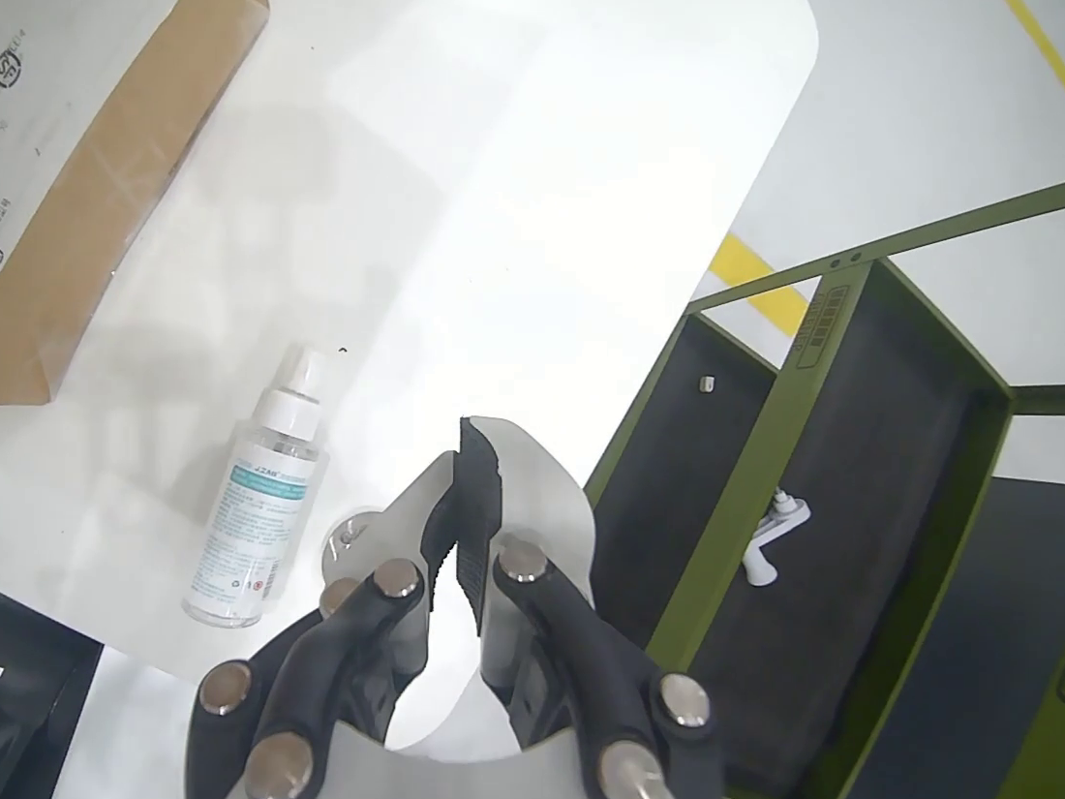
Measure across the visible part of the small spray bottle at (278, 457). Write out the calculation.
Real size ~ 14.7 cm
Edge pixels: (221, 628), (315, 350)
Apparent size = sqrt((315 - 221)**2 + (628 - 350)**2) = 293 px
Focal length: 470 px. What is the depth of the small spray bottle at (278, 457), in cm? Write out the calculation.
Distance from the camera = focal length * real size / apparent size = 470 * 14.7 / 293 = 23.6 cm
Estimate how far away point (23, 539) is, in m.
0.23
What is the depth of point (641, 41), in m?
0.27
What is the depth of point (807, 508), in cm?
52.1
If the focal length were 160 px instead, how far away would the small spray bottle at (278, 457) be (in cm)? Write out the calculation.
Distance from the camera = focal length * real size / apparent size = 160 * 14.7 / 293 = 8.0 cm
